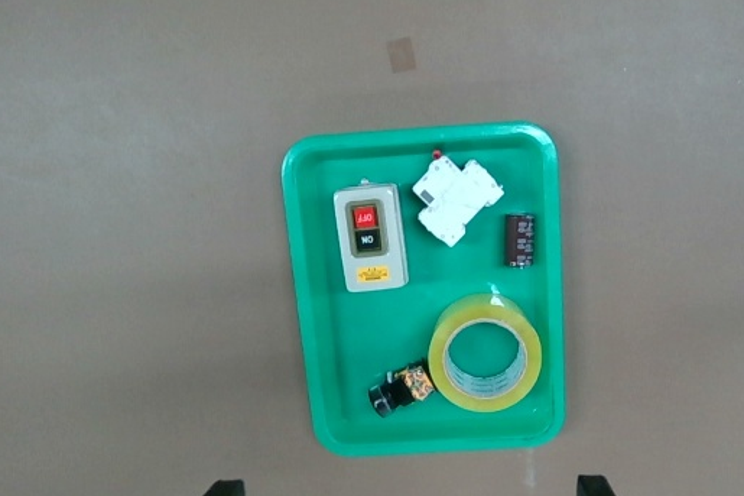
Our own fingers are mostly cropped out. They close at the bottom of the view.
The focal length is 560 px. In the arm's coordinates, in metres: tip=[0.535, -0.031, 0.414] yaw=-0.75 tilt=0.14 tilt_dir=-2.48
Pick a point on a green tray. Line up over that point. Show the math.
Green tray: pixel (356, 334)
Going straight down, the gripper lands at: (448, 246)
Error right in the picture ≈ -0.100 m
Error up in the picture ≈ -0.093 m
Picture right, in the arm's axes = (cos(yaw), sin(yaw)) = (cos(-0.75), sin(-0.75)) = (0.732, -0.682)
Picture up, in the arm's axes = (-sin(yaw), cos(yaw)) = (0.682, 0.732)
Move = error right × picture right + error up × picture up = -0.100 × (0.732, -0.682) + (-0.093) × (0.682, 0.732) = (-0.137, 0.000) m
New position = tip + move = (0.535, -0.031) + (-0.137, 0.000) = (0.398, -0.031) m
Distance to move = √((-0.137)² + 0.000²) = 0.137 m
Lined up before the move (within 0.02 m)? 0.137 ≥ 0.02, so no
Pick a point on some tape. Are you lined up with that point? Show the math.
Tape: pixel (481, 394)
Going straight down, the gripper lands at: (448, 246)
Error right in the picture ≈ 0.032 m
Error up in the picture ≈ -0.144 m
Picture right, in the arm's axes = (cos(yaw), sin(yaw)) = (cos(-0.75), sin(-0.75)) = (0.732, -0.682)
Picture up, in the arm's axes = (-sin(yaw), cos(yaw)) = (0.682, 0.732)
Move = error right × picture right + error up × picture up = 0.032 × (0.732, -0.682) + (-0.144) × (0.682, 0.732) = (-0.075, -0.127) m
New position = tip + move = (0.535, -0.031) + (-0.075, -0.127) = (0.460, -0.158) m
Distance to move = √((-0.075)² + (-0.127)²) = 0.147 m
Lined up (within 0.02 m)? 0.147 ≥ 0.02, so no
